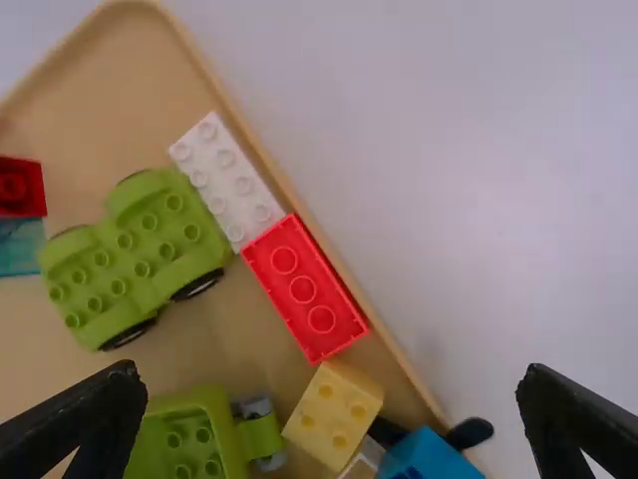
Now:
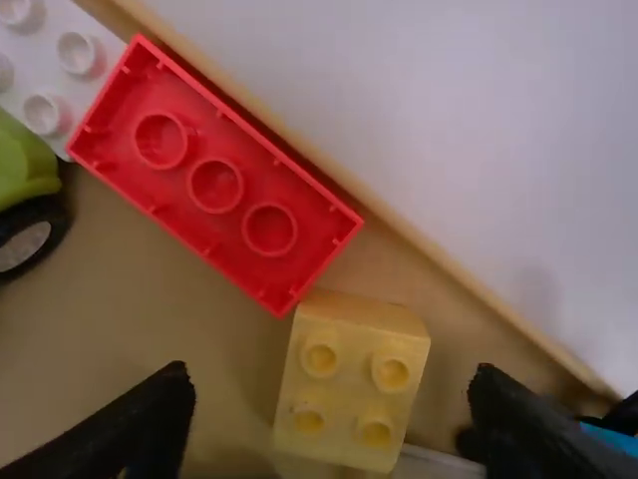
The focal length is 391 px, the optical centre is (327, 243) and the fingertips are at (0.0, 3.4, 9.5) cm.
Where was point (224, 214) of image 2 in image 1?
[302, 304]
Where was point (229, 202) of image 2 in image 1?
[306, 300]
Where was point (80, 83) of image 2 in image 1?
[258, 224]
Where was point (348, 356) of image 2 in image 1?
[338, 395]
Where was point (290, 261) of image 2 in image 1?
[326, 338]
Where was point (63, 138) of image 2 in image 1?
[240, 244]
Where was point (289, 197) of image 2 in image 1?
[336, 307]
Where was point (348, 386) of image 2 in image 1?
[334, 410]
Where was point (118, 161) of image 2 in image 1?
[260, 262]
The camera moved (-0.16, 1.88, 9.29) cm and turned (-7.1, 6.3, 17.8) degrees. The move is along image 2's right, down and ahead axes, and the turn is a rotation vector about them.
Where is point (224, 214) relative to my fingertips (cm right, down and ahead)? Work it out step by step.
Match in image 1: (302, 304)
Lens distortion: small
Corrected for the turn = (302, 304) rotated by (7.1, -6.3, -17.8) degrees = (272, 267)
Disparity in y = 267 - 214 = 53 px
Pixels from centre = 267 - 243 = 24 px
Depth = (focal length * move down - pixels from centre * move ahead) / disparity = (391 * 1.88 - 24 * 9.29) / 53 = (735.08 - 222.96) / 53 = 512.12 / 53 = 9.7 cm
Right of the camera = (x - centre x) * depth / focal length = (224 - 327) * 9.7 / 391 = -2.6 cm
Down from the camera = (y - centre y) * depth / focal length = (214 - 243) * 9.7 / 391 = -0.7 cm
From the fingertips = (right, down, depth) - fingertips = (-2.6, -0.7, 9.7) - (0.0, 3.4, 9.5) = (-2.6, -4.1, 0.2) cm
Between the fingers? no
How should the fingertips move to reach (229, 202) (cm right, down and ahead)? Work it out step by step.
Match in image 1: (306, 300)
Lens distortion: small
Corrected for the turn = (306, 300) rotated by (7.1, -6.3, -17.8) degrees = (275, 262)
Disparity in y = 262 - 202 = 60 px
Pixels from centre = 262 - 243 = 19 px
Depth = (focal length * move down - pixels from centre * move ahead) / disparity = (391 * 1.88 - 19 * 9.29) / 60 = (735.08 - 176.51) / 60 = 558.57 / 60 = 9.3 cm
Right of the camera = (x - centre x) * depth / focal length = (229 - 327) * 9.3 / 391 = -2.3 cm
Down from the camera = (y - centre y) * depth / focal length = (202 - 243) * 9.3 / 391 = -1.0 cm
From the fingertips = (right, down, depth) - fingertips = (-2.3, -1.0, 9.3) - (0.0, 3.4, 9.5) = (-2.3, -4.4, -0.2) cm
Between the fingers? no
